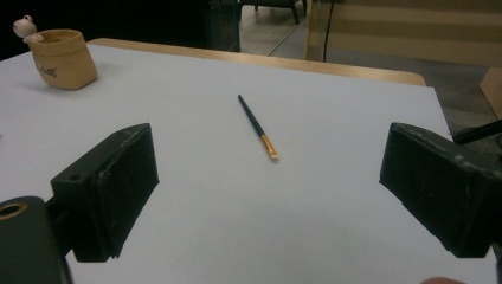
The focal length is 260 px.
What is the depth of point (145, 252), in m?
0.198
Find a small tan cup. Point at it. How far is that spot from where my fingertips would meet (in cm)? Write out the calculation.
Where the fingertips would meet: pixel (270, 161), depth ~ 11.2 cm
Small tan cup: pixel (65, 65), depth ~ 39.3 cm
Forward = object depth - fingertip depth = 39.3 - 11.2 = 28.1 cm
Right of the fingertips ~ -29.3 cm
Down from the fingertips ~ -12.7 cm
Total distance = sqrt(forward**2 + right**2 + down**2) = sqrt(28.1**2 + (-29.3)**2 + (-12.7)**2) = 42.5 cm
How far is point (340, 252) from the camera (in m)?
0.191
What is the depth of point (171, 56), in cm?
53.0
